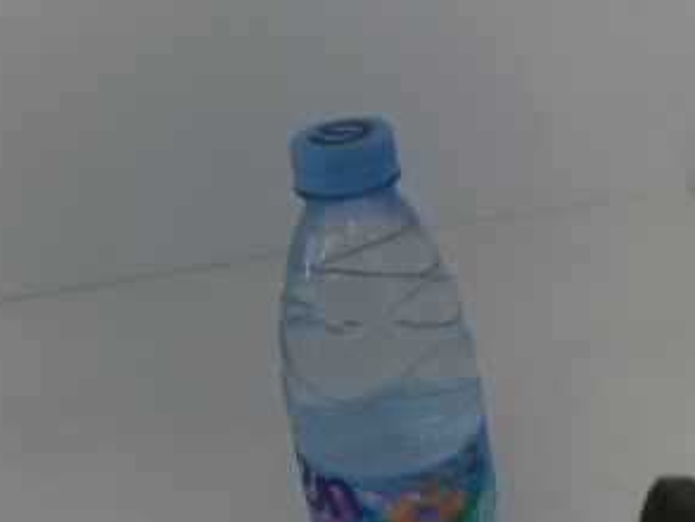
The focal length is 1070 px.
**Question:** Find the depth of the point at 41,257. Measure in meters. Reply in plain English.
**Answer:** The point at 41,257 has a depth from the camera of 0.656 m.

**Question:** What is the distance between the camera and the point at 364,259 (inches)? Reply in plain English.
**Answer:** The camera sees the point at 364,259 at a depth of 12.7 in.

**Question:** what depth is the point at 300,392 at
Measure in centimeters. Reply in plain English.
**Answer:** Looking through the camera, the point at 300,392 is about 34.5 cm away.

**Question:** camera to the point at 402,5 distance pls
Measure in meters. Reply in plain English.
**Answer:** The range from the camera to the point at 402,5 is 0.602 m.

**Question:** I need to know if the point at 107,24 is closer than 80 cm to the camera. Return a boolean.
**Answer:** True

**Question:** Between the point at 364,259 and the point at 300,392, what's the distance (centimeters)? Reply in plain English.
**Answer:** The straight-line distance between the point at 364,259 and the point at 300,392 is 5.3 cm.

